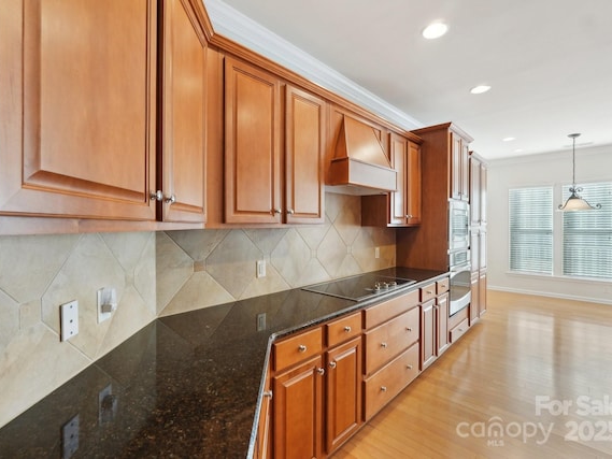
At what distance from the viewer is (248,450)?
700 mm

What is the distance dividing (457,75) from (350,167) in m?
1.55

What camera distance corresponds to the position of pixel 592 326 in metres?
4.14

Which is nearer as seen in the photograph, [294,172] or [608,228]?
[294,172]

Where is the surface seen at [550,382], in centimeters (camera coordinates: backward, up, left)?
(-270, -138, -220)

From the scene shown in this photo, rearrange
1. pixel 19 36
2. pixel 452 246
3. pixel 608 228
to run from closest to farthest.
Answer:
pixel 19 36, pixel 452 246, pixel 608 228

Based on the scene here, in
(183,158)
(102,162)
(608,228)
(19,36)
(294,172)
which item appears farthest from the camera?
(608,228)

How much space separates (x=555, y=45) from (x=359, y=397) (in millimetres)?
2896

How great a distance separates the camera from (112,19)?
2.36 feet

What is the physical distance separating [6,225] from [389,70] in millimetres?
2797

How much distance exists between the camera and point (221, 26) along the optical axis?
1.88 metres

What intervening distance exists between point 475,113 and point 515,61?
124cm

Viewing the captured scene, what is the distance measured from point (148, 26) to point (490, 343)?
13.9 ft

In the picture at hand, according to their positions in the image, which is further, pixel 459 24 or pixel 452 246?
pixel 452 246

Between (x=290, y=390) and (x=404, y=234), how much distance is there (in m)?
2.47

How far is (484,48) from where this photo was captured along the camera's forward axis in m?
2.26

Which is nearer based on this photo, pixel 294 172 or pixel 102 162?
pixel 102 162

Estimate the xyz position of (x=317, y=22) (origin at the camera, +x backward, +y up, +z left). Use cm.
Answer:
(-194, 136, -8)

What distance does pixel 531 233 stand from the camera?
5.89m

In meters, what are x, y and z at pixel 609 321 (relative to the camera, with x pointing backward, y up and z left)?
(-4.30, -1.32, -4.34)

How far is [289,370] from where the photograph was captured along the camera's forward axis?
147 centimetres

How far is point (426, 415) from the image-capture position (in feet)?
7.32

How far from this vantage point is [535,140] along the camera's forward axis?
4.79 m
